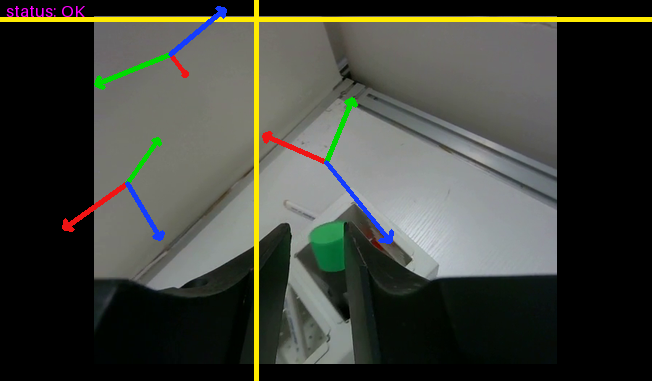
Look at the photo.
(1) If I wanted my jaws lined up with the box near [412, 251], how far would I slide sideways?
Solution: 7.6 centimetres to the right
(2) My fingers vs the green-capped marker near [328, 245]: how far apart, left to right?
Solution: 0.6 centimetres to the right
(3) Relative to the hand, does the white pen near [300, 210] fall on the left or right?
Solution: left
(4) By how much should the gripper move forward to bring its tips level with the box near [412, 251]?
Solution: 3.3 centimetres
